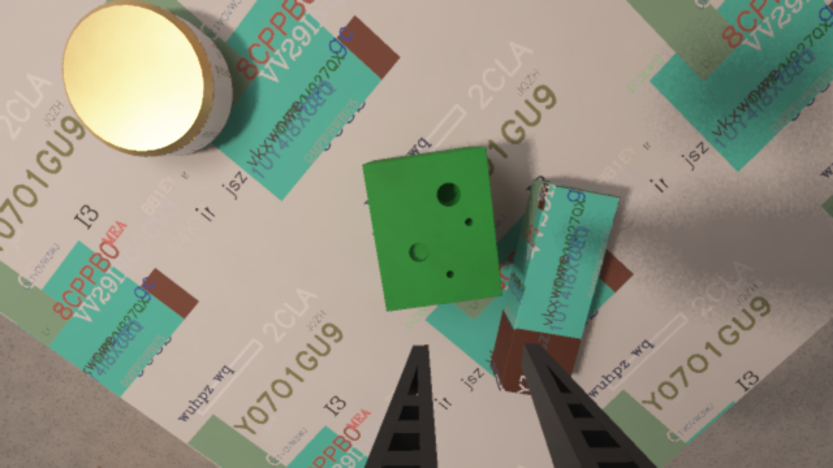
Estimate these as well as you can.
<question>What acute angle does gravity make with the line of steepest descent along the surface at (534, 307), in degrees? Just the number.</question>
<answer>90</answer>
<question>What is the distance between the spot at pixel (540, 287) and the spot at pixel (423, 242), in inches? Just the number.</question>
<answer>3</answer>
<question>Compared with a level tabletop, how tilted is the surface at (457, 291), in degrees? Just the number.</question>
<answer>0</answer>
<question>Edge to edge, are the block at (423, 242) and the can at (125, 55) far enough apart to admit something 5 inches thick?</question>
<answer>No.</answer>
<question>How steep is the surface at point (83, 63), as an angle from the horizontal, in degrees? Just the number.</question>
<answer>0</answer>
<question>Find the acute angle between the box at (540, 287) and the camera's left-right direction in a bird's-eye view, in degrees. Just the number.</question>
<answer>80</answer>
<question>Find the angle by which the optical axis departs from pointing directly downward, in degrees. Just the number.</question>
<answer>12</answer>
